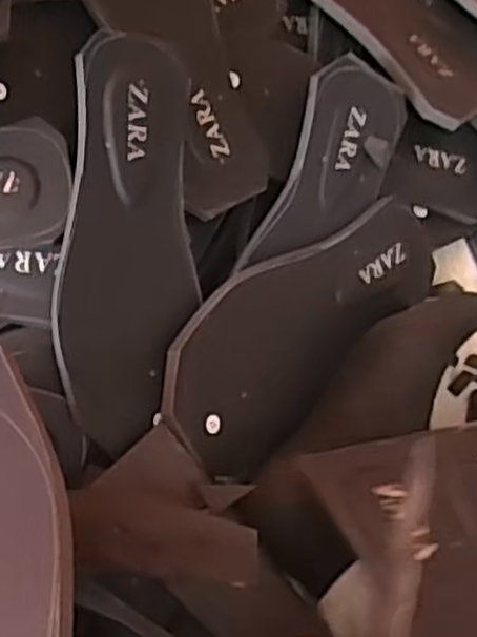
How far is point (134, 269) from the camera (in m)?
0.459
